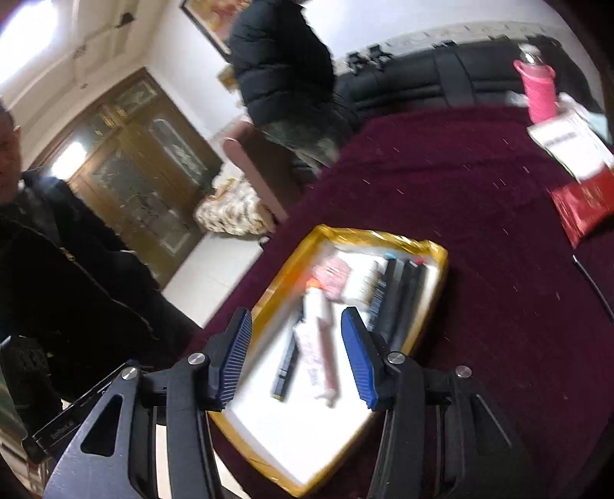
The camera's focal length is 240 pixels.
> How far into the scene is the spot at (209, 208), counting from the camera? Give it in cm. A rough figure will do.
Looks like 231 cm.
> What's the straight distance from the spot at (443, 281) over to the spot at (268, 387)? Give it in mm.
approx 241 mm
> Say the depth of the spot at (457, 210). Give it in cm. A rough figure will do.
Maybe 28 cm.
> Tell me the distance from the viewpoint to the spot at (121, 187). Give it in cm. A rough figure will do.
222 cm from the camera.
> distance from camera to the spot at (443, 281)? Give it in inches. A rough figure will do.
I'd estimate 9 in.
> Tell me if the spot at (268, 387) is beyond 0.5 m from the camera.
No.
